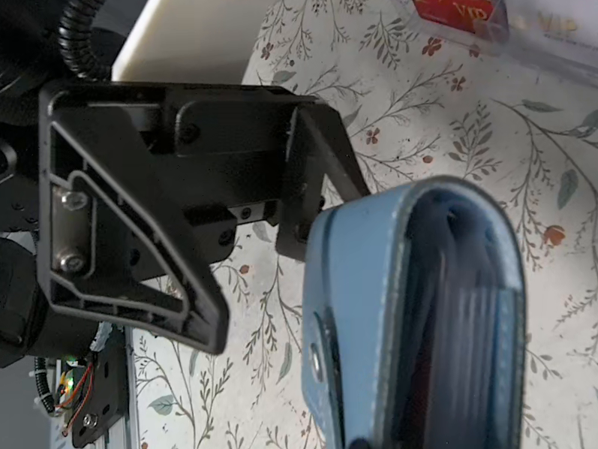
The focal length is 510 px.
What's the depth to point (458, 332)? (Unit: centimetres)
About 10.0 cm
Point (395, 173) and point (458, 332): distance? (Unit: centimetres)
About 26.7 cm
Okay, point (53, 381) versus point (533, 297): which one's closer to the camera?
Point (533, 297)
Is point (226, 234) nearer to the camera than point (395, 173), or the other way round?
Point (226, 234)
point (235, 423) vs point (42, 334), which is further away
Point (42, 334)
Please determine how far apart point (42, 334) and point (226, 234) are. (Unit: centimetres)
About 34.6 cm
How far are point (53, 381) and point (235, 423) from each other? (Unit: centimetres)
About 29.0 cm
